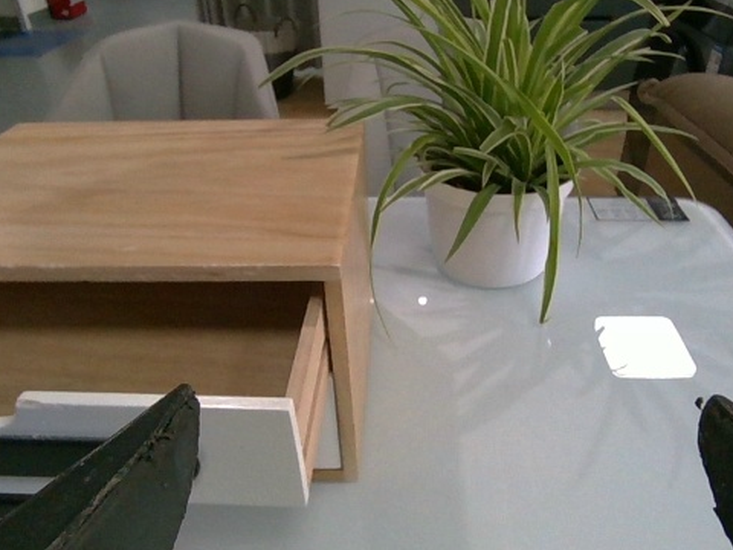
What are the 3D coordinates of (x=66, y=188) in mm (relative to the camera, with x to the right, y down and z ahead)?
(-234, -67, 485)

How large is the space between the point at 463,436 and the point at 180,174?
0.330 m

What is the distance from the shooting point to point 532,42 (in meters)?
0.601

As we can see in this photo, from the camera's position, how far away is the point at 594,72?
636mm

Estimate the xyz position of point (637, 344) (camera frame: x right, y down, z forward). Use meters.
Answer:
(0.291, 0.075, 0.637)

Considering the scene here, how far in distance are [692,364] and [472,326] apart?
23.1 cm

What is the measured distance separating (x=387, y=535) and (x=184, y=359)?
0.664ft

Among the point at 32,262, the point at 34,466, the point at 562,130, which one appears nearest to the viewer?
the point at 34,466

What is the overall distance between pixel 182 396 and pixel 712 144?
150.3 cm

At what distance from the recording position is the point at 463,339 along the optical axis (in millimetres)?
654

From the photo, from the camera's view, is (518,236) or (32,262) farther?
(518,236)

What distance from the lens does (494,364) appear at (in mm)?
620

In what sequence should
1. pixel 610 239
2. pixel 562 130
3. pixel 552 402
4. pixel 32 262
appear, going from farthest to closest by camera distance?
pixel 610 239, pixel 562 130, pixel 552 402, pixel 32 262

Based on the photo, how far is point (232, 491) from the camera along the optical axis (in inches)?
13.21

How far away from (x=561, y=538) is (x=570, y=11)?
0.467 metres

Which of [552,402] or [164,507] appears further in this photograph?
[552,402]

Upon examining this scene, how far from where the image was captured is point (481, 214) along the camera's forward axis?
640mm

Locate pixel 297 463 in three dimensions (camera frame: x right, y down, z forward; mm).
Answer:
(-36, 98, 318)

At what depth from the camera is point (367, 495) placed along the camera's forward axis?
0.493 m

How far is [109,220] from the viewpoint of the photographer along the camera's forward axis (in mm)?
436

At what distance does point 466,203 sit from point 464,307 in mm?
131

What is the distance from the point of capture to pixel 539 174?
64.2 centimetres
